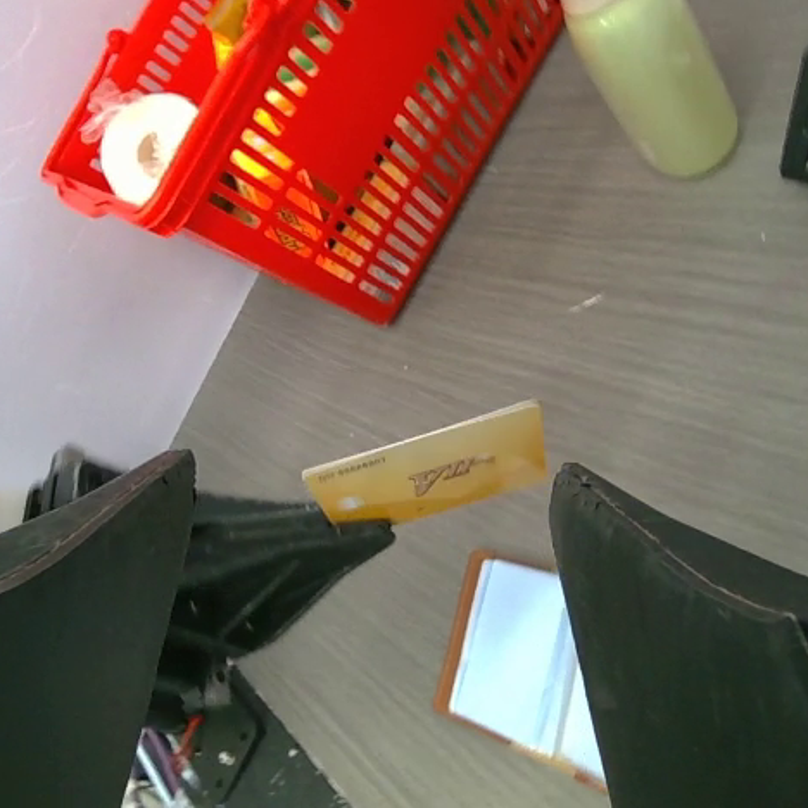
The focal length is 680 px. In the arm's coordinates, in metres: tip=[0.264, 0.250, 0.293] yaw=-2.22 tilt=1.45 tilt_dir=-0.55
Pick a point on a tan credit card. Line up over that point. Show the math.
Tan credit card: pixel (479, 458)
Going straight down, the gripper lands at: (748, 648)
Gap right in the image ≈ -0.026 m
Gap up in the image ≈ 0.043 m
Image right, in the arm's axes = (cos(yaw), sin(yaw)) = (cos(-2.22), sin(-2.22)) = (-0.605, -0.797)
Image up, in the arm's axes = (-sin(yaw), cos(yaw)) = (0.797, -0.605)
Move = gap right · image right + gap up · image up = -0.026 · (-0.605, -0.797) + 0.043 · (0.797, -0.605) = (0.050, -0.005) m
New position = tip + move = (0.264, 0.250) + (0.050, -0.005) = (0.314, 0.245) m
Length of the move = √(0.050² + (-0.005)²) = 0.050 m
Lined up before the move (within 0.02 m)? 0.050 ≥ 0.02, so no
